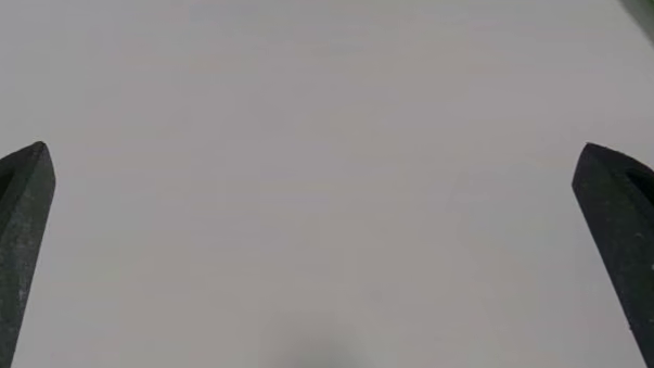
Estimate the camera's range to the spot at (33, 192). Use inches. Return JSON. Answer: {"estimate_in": 4.2}
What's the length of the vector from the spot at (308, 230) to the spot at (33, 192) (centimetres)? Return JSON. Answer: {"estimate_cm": 14.1}
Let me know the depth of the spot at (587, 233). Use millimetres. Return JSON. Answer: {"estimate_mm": 244}
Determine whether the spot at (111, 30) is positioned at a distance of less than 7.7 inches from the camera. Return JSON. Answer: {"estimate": false}
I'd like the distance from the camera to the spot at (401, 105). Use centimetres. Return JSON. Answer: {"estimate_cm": 29.1}
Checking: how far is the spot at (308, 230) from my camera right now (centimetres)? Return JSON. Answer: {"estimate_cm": 24.2}
